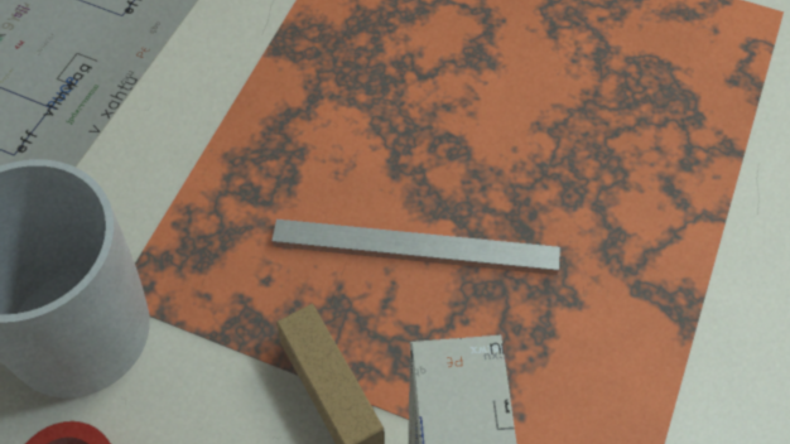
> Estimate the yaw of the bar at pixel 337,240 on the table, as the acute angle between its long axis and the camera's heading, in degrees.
83 deg.
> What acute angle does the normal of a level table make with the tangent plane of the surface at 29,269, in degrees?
4 deg.
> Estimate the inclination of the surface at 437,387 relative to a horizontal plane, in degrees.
0 deg.
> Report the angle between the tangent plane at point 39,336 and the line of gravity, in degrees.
1 deg.
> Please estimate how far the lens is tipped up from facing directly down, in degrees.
29 deg.
